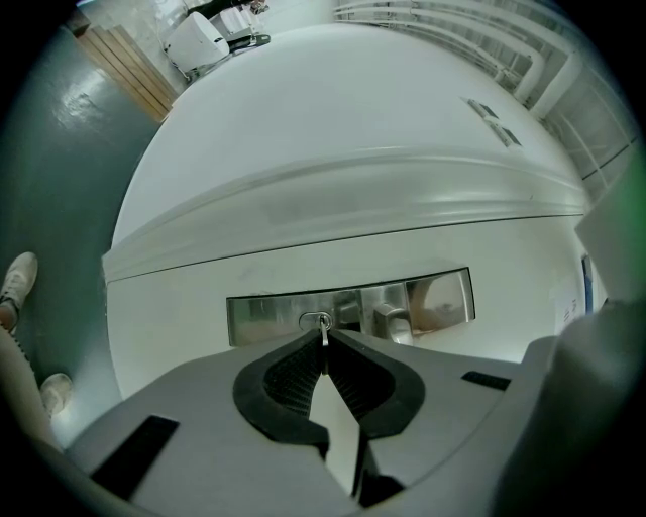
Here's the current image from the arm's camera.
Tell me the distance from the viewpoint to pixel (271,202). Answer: ~18.8 centimeters
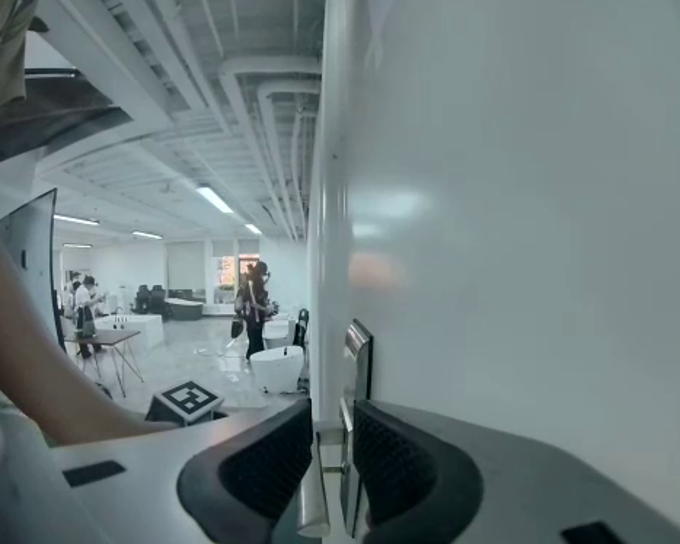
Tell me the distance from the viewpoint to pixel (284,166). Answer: ~217.4 centimeters
